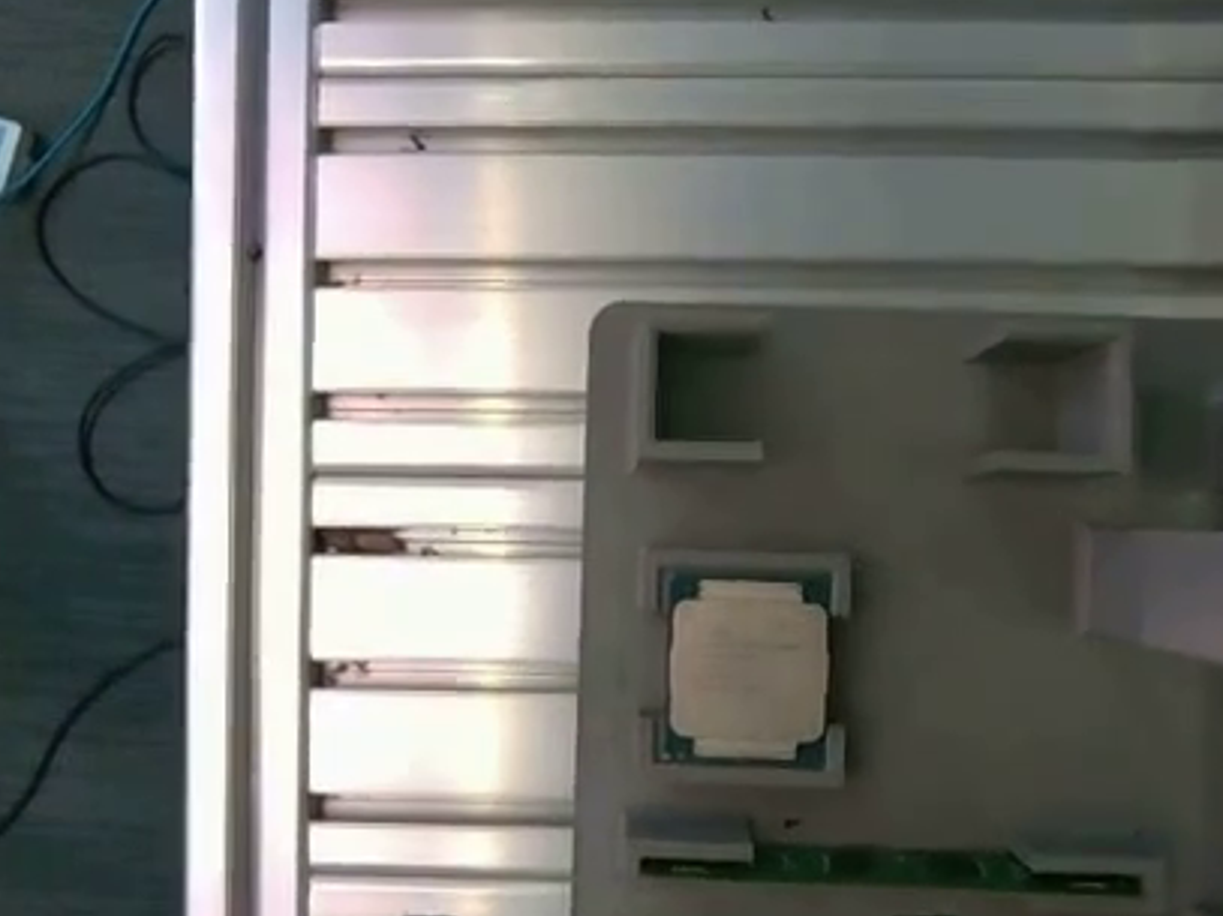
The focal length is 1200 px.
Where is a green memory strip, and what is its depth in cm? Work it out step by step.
Position in the image: (776, 863)
Edge pixels: (650, 858), (1137, 877)
Size in pixels = √((1137 - 650)² + (877 - 858)²) = 487 px
Physical size ≈ 13.2 cm
Depth = focal length × physical size / size in pixels = 1200 × 13.2 / 487 = 32.5 cm
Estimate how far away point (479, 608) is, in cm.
35.3
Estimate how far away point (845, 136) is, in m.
0.350
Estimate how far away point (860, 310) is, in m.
0.342
